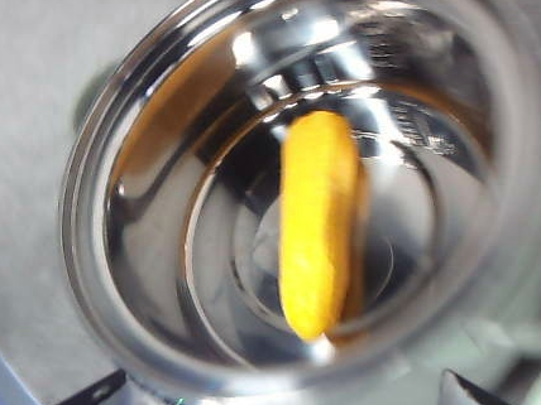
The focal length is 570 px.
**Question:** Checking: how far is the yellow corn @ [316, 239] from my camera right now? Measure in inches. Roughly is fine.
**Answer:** ~12 in

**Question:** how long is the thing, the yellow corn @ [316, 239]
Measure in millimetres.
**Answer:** ~131 mm

